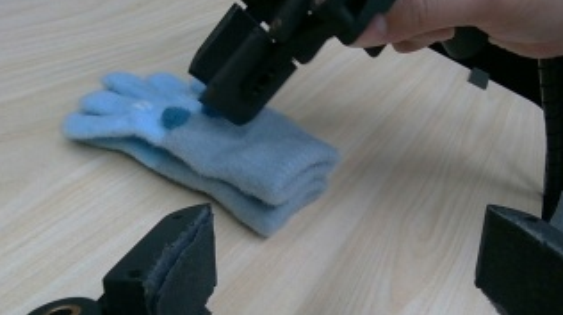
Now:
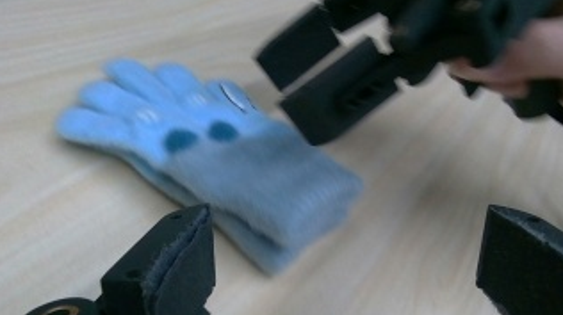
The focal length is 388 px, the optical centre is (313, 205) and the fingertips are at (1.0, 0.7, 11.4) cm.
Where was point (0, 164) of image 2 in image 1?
[18, 164]
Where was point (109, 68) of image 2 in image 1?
[104, 78]
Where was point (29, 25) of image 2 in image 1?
[28, 51]
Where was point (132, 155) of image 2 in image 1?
[133, 139]
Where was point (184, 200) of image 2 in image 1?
[182, 178]
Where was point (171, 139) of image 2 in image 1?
[167, 116]
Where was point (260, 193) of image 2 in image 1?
[247, 160]
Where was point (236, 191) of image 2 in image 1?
[226, 160]
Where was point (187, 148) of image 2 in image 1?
[182, 123]
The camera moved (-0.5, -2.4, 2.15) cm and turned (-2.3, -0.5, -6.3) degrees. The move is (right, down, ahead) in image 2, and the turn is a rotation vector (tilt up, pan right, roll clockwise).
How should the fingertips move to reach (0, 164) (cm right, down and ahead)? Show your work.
In image 1: (18, 164)
Lens distortion: small
Corrected for the turn = (18, 164) rotated by (2.3, 0.5, 6.3) degrees = (28, 116)
Disparity in y = 116 − 164 = -48 px
Pixels from centre = 116 − 205 = -89 px
Depth = (focal length × move down − pixels from centre × move ahead) / disparity = (388 × (-2.4) − (-89) × 2.15) / (-48) = (-931.2 − (-191.35)) / (-48) = -739.85 / (-48) = 15.4 cm
Right of the camera ≈ -12.6 cm
Down from the camera ≈ -1.6 cm
From the fingertips = (right, down, depth) − fingertips = (-12.6, -1.6, 15.4) − (1.0, 0.7, 11.4) = (-13.6, -2.3, 4.0) cm
Is that point where the fingertips would close? no
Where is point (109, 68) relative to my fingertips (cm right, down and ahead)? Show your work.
In image 1: (104, 78)
Lens distortion: small
Corrected for the turn = (104, 78) rotated by (2.3, 0.5, 6.3) degrees = (121, 39)
Disparity in y = 39 − 68 = -29 px
Pixels from centre = 39 − 205 = -166 px
Depth = (focal length × move down − pixels from centre × move ahead) / disparity = (388 × (-2.4) − (-166) × 2.15) / (-29) = (-931.2 − (-356.9)) / (-29) = -574.3 / (-29) = 19.8 cm
Right of the camera = (x − centre x) × depth / focal length = (109 − 313) × 19.8 / 388 = -10.4 cm
Down from the camera = (y − centre y) × depth / focal length = (68 − 205) × 19.8 / 388 = -7.0 cm
From the fingertips = (right, down, depth) − fingertips = (-10.4, -7.0, 19.8) − (1.0, 0.7, 11.4) = (-11.4, -7.7, 8.4) cm
Is that point where the fingertips would close? no
